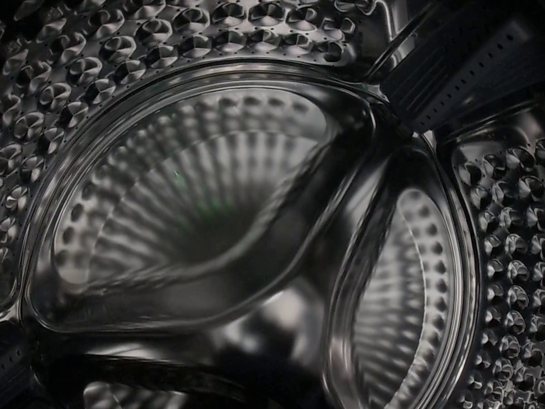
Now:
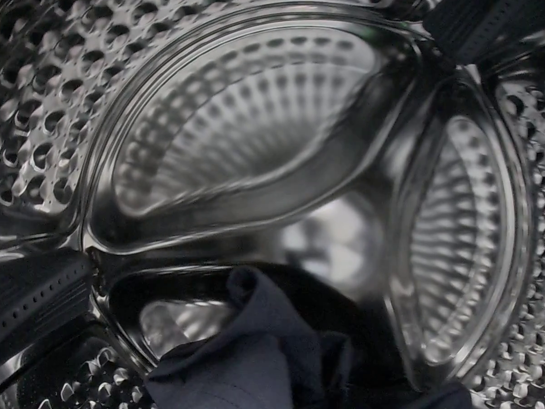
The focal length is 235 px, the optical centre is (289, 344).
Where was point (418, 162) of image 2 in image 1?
[364, 239]
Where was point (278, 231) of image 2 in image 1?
[218, 324]
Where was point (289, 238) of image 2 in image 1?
[229, 329]
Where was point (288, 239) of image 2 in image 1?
[227, 330]
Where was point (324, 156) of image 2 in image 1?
[265, 239]
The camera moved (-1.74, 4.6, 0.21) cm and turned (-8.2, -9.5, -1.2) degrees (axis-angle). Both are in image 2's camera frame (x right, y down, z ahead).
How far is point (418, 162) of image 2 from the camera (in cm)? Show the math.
In image 1: (364, 239)
Lens distortion: too large to triangulate
Depth ≈ 15.6 cm
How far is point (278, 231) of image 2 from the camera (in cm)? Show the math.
In image 1: (218, 324)
Lens distortion: too large to triangulate
Depth ≈ 18.0 cm
